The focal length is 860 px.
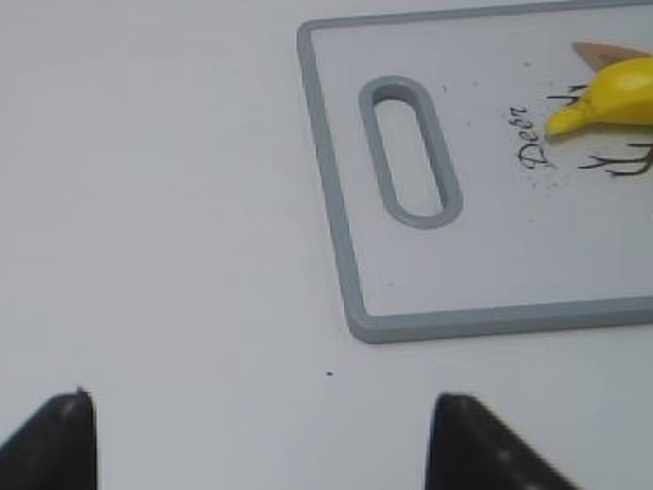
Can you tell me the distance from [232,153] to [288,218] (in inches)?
2.14

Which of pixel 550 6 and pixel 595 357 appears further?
pixel 550 6

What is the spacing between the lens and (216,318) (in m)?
0.397

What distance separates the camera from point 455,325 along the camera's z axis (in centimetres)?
39.4

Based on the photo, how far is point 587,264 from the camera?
0.419 metres

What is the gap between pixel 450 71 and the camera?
500 mm

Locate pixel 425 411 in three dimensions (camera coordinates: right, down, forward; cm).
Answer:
(4.2, 7.1, 37.5)

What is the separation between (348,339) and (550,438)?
0.093 m

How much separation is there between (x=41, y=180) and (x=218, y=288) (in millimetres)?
120

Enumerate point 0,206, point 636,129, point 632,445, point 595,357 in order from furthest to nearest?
1. point 636,129
2. point 0,206
3. point 595,357
4. point 632,445

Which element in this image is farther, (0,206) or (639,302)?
(0,206)

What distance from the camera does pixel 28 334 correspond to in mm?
387

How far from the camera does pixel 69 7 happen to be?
53.6 cm

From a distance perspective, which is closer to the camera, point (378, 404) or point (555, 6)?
point (378, 404)

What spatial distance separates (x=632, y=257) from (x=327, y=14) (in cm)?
23.6

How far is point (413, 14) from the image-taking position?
1.737ft

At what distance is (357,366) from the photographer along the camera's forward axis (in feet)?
1.267

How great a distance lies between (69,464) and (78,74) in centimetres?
43.4

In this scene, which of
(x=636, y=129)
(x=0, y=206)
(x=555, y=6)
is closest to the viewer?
(x=0, y=206)

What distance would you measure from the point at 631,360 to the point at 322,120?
19.6cm

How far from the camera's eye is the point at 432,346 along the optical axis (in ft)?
1.296

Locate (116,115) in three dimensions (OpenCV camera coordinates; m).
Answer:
(-0.118, -0.074, 0.478)

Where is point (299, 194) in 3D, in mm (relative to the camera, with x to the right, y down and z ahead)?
(-14, -26, 446)
